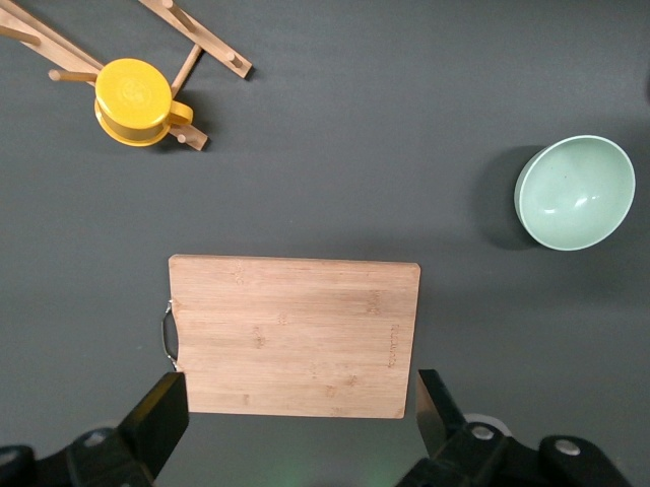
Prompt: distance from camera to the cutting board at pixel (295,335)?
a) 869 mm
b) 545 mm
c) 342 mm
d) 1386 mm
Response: b

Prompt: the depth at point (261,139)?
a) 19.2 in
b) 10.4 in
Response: a

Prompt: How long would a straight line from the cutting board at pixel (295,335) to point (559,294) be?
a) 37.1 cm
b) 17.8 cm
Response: a

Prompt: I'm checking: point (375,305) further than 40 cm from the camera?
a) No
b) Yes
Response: b

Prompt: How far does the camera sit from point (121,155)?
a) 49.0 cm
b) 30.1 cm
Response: a

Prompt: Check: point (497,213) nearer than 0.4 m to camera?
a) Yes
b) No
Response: b

